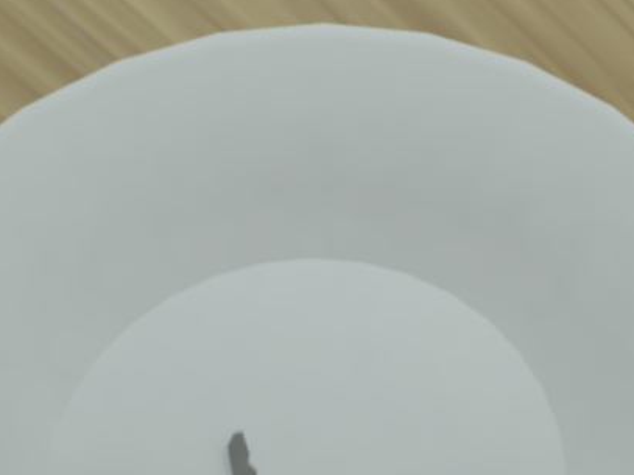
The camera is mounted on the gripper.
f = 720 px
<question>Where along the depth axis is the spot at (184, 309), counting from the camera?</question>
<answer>Approximately 16.8 cm</answer>
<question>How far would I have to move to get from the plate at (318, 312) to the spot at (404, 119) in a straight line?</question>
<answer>Approximately 4.9 cm</answer>
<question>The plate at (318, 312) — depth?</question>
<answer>Approximately 17.2 cm</answer>
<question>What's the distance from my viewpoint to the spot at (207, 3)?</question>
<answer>Approximately 16.2 cm</answer>
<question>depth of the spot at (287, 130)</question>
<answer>Approximately 15.3 cm</answer>
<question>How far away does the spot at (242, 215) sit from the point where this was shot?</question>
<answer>Approximately 16.2 cm</answer>
